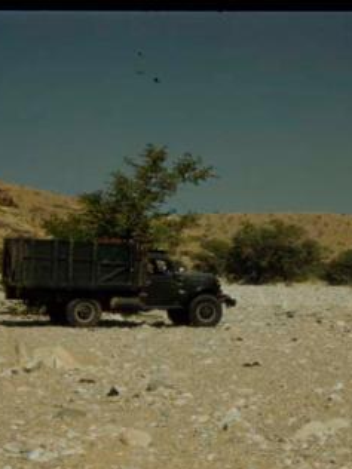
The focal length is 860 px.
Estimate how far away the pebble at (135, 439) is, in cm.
746.5
